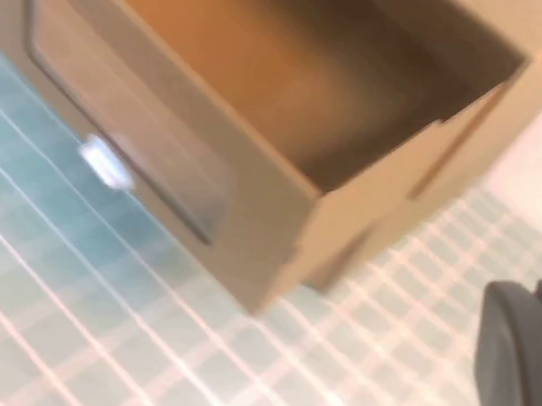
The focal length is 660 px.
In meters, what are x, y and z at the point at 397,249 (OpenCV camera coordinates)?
(0.131, 0.048, 0.691)

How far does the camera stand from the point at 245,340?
1.764 ft

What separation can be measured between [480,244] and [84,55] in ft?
1.66

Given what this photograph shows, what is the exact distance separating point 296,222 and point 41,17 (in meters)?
0.23

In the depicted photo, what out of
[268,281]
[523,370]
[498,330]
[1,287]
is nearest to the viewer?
[523,370]

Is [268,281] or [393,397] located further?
[393,397]

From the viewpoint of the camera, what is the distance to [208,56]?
0.58 m

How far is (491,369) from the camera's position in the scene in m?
0.11

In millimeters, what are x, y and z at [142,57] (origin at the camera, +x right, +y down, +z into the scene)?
(-68, -78, 356)

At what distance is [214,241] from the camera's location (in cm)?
39.7

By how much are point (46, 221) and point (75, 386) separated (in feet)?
0.49

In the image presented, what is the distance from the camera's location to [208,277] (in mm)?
569

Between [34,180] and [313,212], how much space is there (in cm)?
33.5

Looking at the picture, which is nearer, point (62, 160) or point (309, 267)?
point (309, 267)

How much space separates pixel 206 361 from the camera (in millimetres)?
511

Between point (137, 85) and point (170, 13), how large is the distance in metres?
0.23

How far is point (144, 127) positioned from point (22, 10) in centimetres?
12.5

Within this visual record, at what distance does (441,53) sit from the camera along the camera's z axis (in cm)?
60.2

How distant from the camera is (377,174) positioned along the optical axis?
35.1 cm

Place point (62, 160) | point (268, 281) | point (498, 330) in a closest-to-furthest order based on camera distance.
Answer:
point (498, 330) → point (268, 281) → point (62, 160)

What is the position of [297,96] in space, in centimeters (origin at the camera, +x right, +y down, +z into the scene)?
(2.3, -9.2, 57.0)

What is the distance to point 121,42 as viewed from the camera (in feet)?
1.19

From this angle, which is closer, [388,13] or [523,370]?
[523,370]
